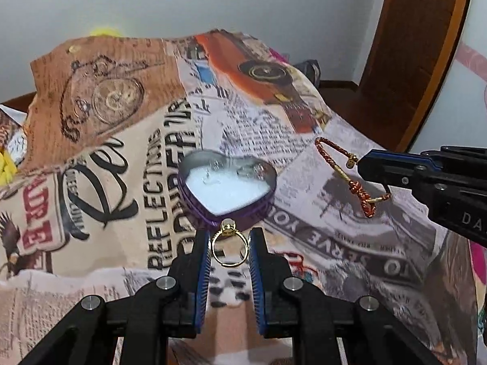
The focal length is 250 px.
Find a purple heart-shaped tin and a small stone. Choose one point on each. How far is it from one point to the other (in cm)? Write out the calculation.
Purple heart-shaped tin: at (198, 210), depth ≈ 20.9 cm
Small stone: at (228, 247), depth ≈ 21.1 cm
Offset in the image plane ≈ 4.2 cm
Depth offset = 21.1 - 20.9 = 0.2 cm
Straight-line distance = sqrt(offset in the image plane^2 + depth offset^2) = sqrt(4.2^2 + 0.2^2) = 4.2 cm
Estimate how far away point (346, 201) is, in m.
0.266
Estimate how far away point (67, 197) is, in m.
0.237
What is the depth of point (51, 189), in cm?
23.9
